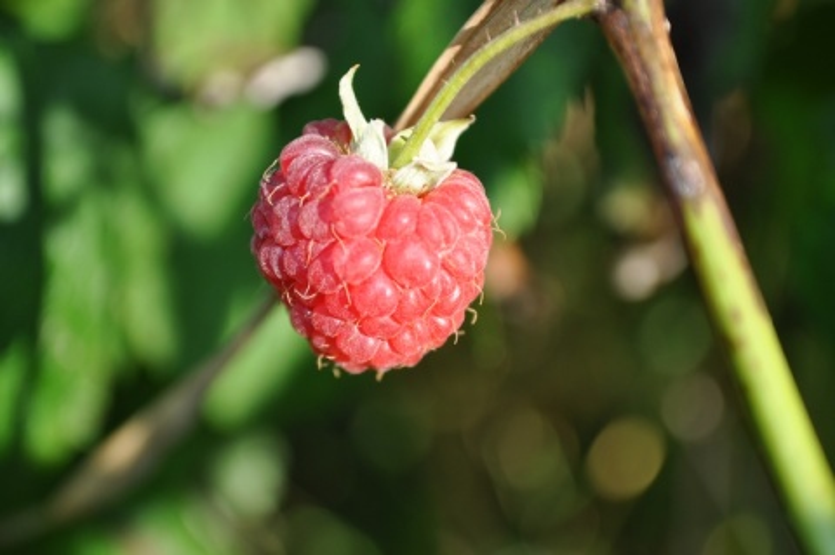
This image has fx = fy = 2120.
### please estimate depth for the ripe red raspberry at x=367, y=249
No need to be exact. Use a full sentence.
The ripe red raspberry at x=367, y=249 sits 16 cm from the camera.

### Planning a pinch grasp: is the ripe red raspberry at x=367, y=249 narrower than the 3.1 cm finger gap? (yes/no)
yes

